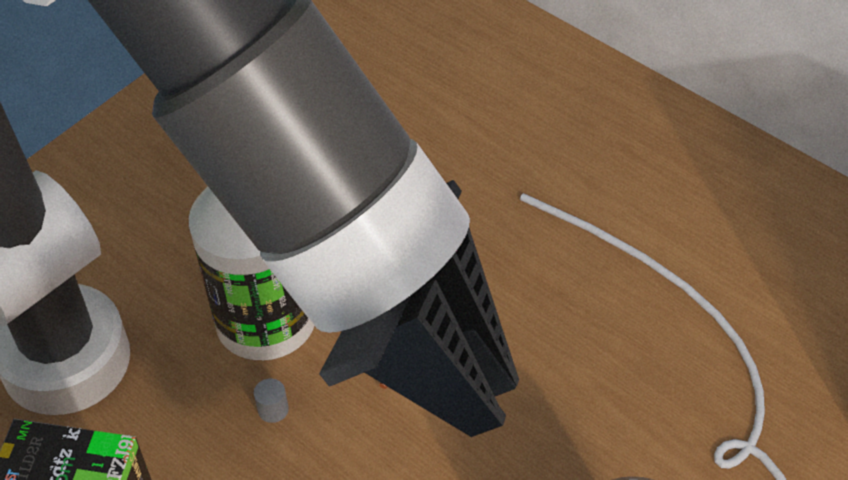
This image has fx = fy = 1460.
Pick the farther one: the spot at column 808, row 39 or the spot at column 184, row 133.
The spot at column 808, row 39.

Report the depth value at the cylinder at column 271, row 400.
88.2 centimeters.

At what distance from the camera does the spot at column 208, row 338 appear?
93.7 centimeters.

Checking: how far is the cylinder at column 271, row 400 from the spot at column 55, row 412?
13.6 centimeters.

How far is the spot at column 471, row 192 from me, looking through this camera?
100.5 centimeters.

Measure the spot at column 184, row 133 to the spot at column 255, row 272, straight line.
42.6 centimeters.

Between the spot at column 808, row 39 and the spot at column 208, row 338, how far is it?
43.2 centimeters.

Work out how far the spot at column 255, row 272 is from the camera's viewpoint.
85.5 centimeters.

